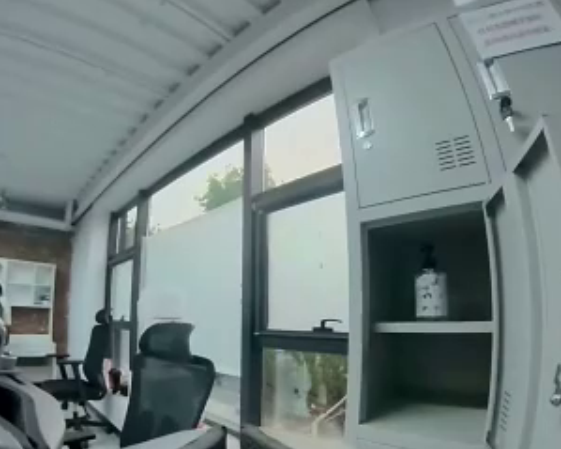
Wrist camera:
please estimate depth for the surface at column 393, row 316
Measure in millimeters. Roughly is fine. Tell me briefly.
It's roughly 664 mm from the lens.
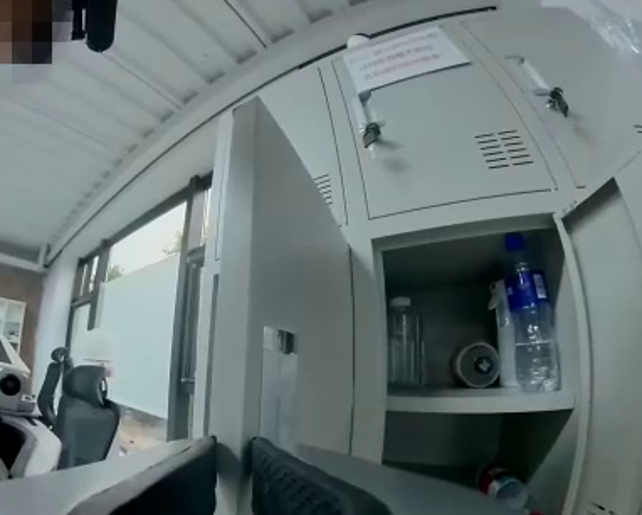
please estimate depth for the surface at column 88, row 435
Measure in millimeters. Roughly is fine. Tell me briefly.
It's roughly 565 mm from the lens.
